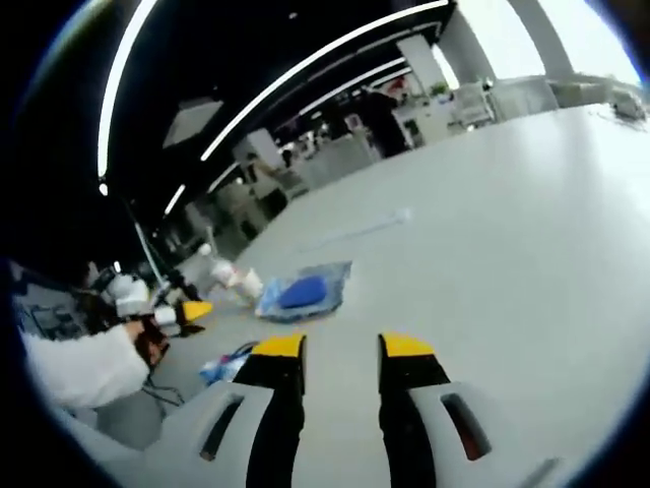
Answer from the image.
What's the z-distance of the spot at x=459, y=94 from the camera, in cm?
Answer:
208.0 centimetres
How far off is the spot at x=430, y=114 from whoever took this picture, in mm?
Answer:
2420 millimetres
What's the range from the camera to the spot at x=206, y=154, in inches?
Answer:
156.5 inches
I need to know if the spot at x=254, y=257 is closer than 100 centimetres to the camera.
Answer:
yes
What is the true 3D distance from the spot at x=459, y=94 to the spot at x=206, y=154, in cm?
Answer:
499.2 centimetres
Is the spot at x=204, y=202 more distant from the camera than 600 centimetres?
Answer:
no
